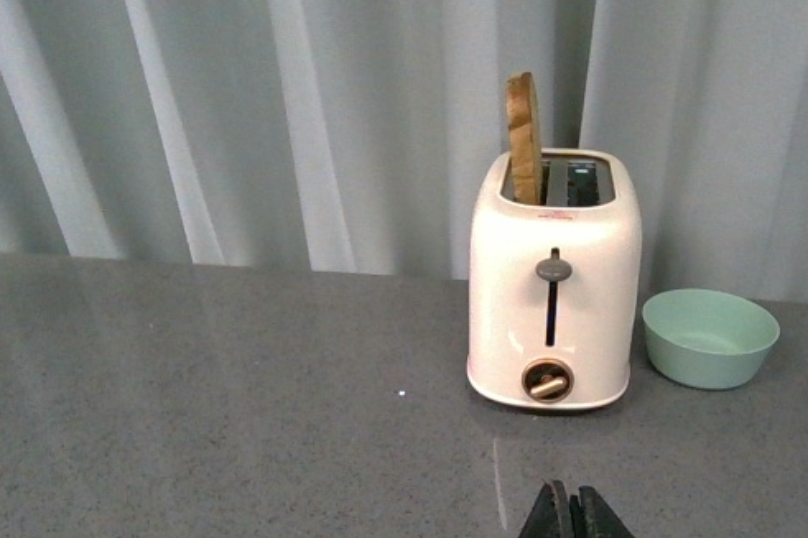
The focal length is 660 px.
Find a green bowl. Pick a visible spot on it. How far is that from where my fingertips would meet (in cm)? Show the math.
Where the fingertips would meet: pixel (562, 508), depth ≈ 10.2 cm
Green bowl: pixel (705, 331), depth ≈ 64.2 cm
Ahead = object depth - fingertip depth = 64.2 - 10.2 = 54.0 cm
Right of the fingertips ≈ 18.7 cm
Down from the fingertips ≈ -5.9 cm
Distance = sqrt(ahead^2 + right^2 + down^2) = sqrt(54.0^2 + 18.7^2 + (-5.9)^2) = 57.4 cm
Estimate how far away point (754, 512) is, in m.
0.445
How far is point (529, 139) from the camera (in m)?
0.497
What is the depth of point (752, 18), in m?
0.584
